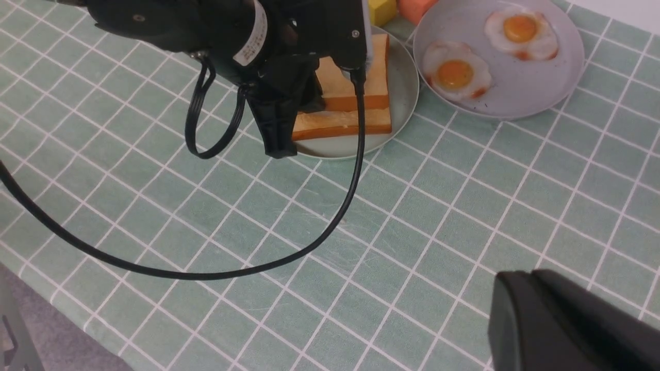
Distance, the grey plate at pixel (515, 98) to the mint-green plate at pixel (405, 87)? -> 12.5cm
Estimate how far from the lens the grey plate at pixel (515, 98) is. -> 53.3cm
Give me the depth of the mint-green plate at pixel (405, 87). -> 54.7cm
Not the pixel distance, the real one: how far is point (504, 178) from point (57, 136)? -> 53.0cm
What distance separates point (511, 146) from the camera? -> 51.3cm
Estimate the distance from the camera to point (425, 90). -> 55.4cm
How far back from the lens is point (97, 36)? -> 64.5cm
